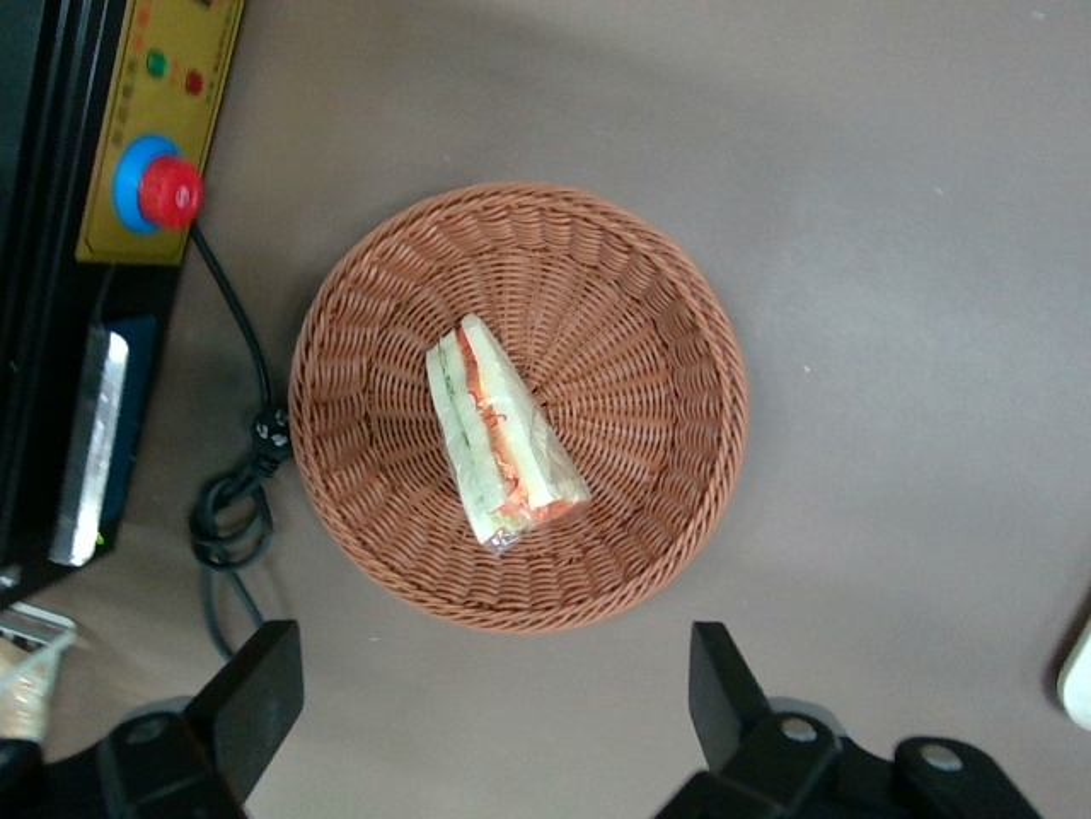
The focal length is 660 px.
What's the minimum gripper opening that fits around the basket located at (674, 290)?
Answer:
~291 mm.
Q: distance between the sandwich located at (498, 441) and the basket located at (674, 290)?
Answer:
~141 mm.
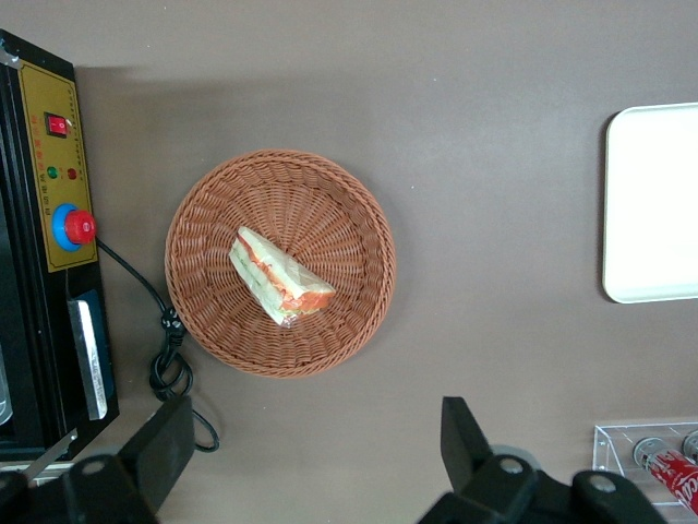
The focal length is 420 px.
What's the minimum gripper opening that fits around the round reddish-brown wicker basket located at (208, 317)?
Answer:
~290 mm.
Q: distance between the sandwich located at (279, 277) and the round reddish-brown wicker basket located at (208, 317)?
Answer:
~147 mm.
